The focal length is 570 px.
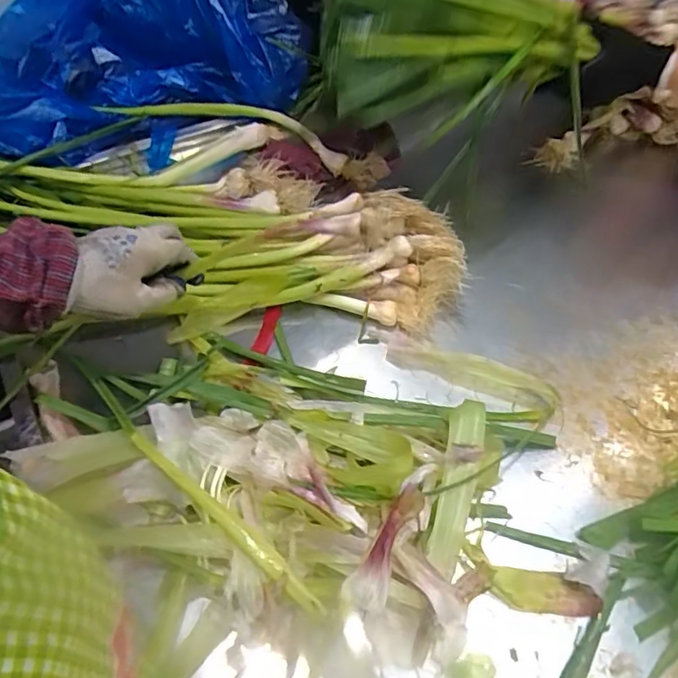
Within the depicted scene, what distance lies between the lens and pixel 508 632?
20.20 inches

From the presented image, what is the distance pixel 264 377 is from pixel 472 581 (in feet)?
0.939

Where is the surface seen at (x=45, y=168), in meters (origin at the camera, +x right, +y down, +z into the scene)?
(-0.367, -0.216, 0.732)

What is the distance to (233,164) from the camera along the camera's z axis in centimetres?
81.0

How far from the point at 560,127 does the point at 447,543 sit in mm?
670

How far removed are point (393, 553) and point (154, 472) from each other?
0.225 m

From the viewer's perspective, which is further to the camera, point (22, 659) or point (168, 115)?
point (168, 115)

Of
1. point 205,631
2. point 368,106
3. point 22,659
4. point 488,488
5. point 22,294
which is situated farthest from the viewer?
point 368,106

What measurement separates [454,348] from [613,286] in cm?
25.5

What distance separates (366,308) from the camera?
2.237 feet

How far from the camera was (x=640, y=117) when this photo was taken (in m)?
0.857

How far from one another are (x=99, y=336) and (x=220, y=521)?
0.309 meters

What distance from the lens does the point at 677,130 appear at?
2.809 feet

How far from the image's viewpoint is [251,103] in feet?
2.763

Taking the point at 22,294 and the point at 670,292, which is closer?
the point at 22,294

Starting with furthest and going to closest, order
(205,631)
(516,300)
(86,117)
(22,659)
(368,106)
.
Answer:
(86,117) → (516,300) → (368,106) → (205,631) → (22,659)

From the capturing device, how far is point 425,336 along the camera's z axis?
0.683m

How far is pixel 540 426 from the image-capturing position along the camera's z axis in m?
0.617

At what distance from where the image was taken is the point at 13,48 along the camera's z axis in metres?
0.845

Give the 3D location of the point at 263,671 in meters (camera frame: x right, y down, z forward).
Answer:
(-0.062, 0.277, 0.490)

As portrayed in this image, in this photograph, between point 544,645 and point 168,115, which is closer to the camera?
point 544,645

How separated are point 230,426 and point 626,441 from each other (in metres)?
0.426

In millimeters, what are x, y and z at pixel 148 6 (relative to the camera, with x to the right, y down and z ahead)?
(-273, -480, 823)
